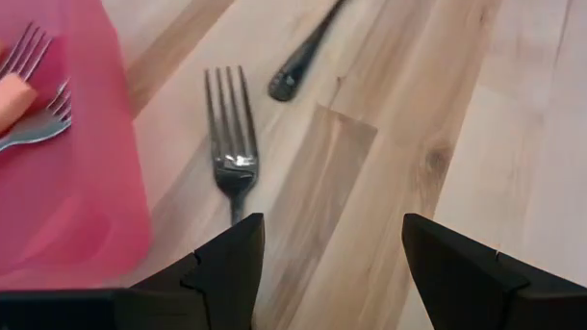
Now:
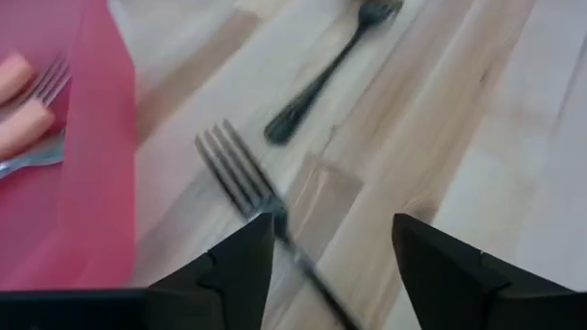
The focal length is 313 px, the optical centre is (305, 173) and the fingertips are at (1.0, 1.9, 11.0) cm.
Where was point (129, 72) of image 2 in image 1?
[114, 42]
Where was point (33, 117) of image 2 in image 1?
[12, 94]
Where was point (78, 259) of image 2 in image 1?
[99, 226]
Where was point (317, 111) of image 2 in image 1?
[320, 63]
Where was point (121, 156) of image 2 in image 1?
[117, 126]
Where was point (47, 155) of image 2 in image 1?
[36, 132]
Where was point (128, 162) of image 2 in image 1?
[125, 130]
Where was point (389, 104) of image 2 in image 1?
[391, 51]
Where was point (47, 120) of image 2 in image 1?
[29, 94]
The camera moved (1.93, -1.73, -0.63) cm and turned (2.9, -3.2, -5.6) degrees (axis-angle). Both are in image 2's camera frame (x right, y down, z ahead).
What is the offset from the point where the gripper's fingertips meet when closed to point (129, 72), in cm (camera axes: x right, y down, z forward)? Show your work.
Same point in image 1: (114, 42)
Lens distortion: small
Corrected for the turn = (114, 42) rotated by (-2.9, 3.2, 5.6) degrees = (153, 48)
Parallax in x = 153 - 129 = 24 px
Pixels from centre = 153 - 305 = -152 px
Depth = (focal length · move right - pixels from centre · move ahead) / parallax = (313 · 1.93 - (-152) · (-0.63)) / 24 = (604.09 - 95.76) / 24 = 508.33 / 24 = 21.2 cm
Right of the camera ≈ -12.1 cm
Down from the camera ≈ -6.9 cm
From the fingertips = (right, down, depth) - fingertips = (-12.1, -6.9, 21.2) - (1.0, 1.9, 11.0) = (-13.1, -8.8, 10.2) cm
Would closing now pinch that exact spot? no
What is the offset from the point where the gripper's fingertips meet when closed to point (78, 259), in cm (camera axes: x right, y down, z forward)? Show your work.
Same point in image 1: (99, 226)
Lens distortion: small
Corrected for the turn = (99, 226) rotated by (-2.9, 3.2, 5.6) degrees = (117, 221)
Parallax in x = 117 - 78 = 39 px
Pixels from centre = 117 - 305 = -188 px
Depth = (focal length · move right - pixels from centre · move ahead) / parallax = (313 · 1.93 - (-188) · (-0.63)) / 39 = (604.09 - 118.44) / 39 = 485.65 / 39 = 12.5 cm
Right of the camera = (x - centre x) · depth / focal length = (78 - 305) · 12.5 / 313 = -9.1 cm
Down from the camera = (y - centre y) · depth / focal length = (259 - 173) · 12.5 / 313 = 3.4 cm
From the fingertips = (right, down, depth) - fingertips = (-9.1, 3.4, 12.5) - (1.0, 1.9, 11.0) = (-10.1, 1.5, 1.5) cm
Would closing now pinch that exact spot? no
